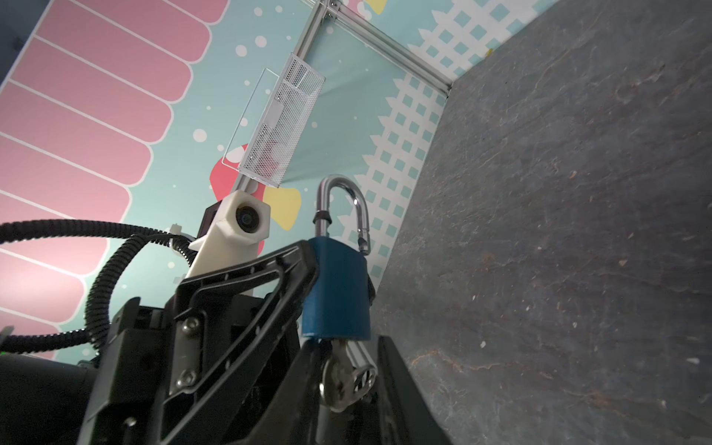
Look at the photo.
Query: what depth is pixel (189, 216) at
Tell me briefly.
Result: Somewhere near 24.1 inches.
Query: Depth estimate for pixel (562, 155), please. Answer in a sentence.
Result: That's 12.6 inches.
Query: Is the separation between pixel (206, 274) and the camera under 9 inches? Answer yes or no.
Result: Yes
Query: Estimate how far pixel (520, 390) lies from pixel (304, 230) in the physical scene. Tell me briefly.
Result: Roughly 21.0 inches in a straight line.
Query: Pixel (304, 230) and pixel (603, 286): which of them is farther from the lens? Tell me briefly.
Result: Pixel (304, 230), by depth.
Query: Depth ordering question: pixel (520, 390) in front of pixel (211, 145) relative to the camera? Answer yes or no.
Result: Yes
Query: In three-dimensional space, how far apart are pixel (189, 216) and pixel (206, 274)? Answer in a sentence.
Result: That's roughly 23.2 inches.
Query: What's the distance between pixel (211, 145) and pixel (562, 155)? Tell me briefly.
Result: Just about 27.5 inches.
